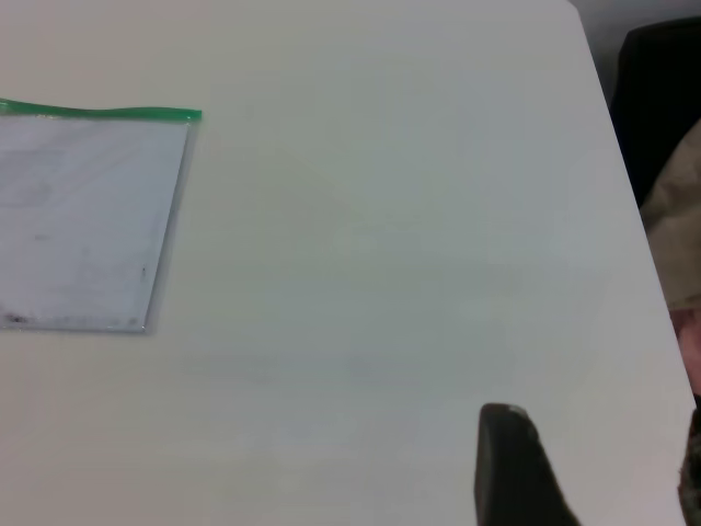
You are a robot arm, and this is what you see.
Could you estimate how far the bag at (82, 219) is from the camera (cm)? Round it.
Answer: about 57 cm
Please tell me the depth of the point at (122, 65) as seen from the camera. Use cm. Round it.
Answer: about 66 cm
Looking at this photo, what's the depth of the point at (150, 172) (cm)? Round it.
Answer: about 60 cm
